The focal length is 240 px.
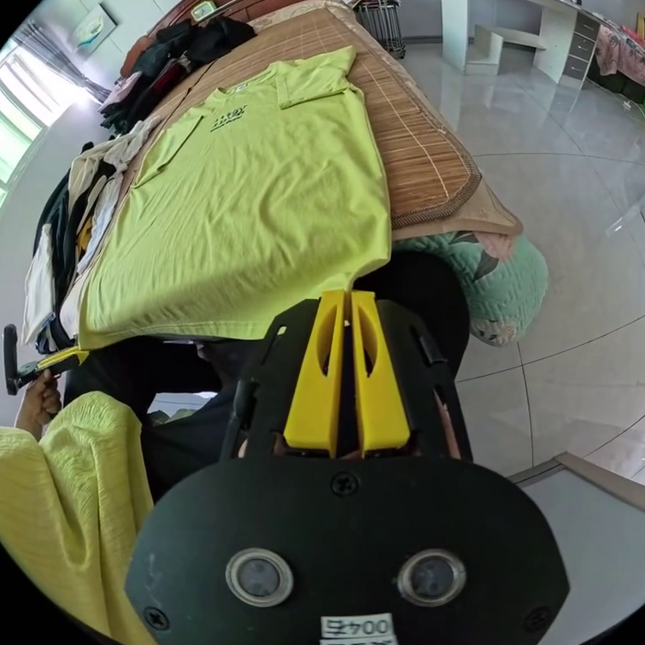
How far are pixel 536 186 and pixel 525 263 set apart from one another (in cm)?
89.8

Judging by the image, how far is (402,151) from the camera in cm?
22.7

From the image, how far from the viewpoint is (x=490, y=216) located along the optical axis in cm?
21.1

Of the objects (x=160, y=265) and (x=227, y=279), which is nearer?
(x=227, y=279)

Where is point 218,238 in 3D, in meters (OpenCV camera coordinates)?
(-0.132, -0.101, 0.275)

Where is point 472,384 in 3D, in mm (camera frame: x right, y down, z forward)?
(473, 208, 659)

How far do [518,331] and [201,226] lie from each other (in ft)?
1.76

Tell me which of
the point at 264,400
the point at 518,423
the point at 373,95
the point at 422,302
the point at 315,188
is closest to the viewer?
the point at 264,400

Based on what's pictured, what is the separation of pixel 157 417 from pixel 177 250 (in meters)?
0.32

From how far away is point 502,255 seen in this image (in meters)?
0.23

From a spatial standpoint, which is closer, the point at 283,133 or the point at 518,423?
the point at 283,133

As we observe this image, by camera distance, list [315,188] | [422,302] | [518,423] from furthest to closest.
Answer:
[518,423] → [315,188] → [422,302]

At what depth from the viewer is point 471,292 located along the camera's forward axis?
28.0 centimetres

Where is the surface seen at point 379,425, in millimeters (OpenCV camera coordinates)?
(16, 30, 64)

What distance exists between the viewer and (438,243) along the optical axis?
0.22 metres

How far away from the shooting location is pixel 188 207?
0.34 m

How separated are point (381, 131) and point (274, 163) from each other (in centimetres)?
15.8

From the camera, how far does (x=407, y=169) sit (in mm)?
215

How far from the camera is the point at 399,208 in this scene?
0.21 meters

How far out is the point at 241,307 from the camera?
0.29 metres

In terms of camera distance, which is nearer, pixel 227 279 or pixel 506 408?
pixel 227 279

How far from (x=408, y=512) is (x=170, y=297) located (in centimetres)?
35.3

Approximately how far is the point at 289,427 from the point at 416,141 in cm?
32.3
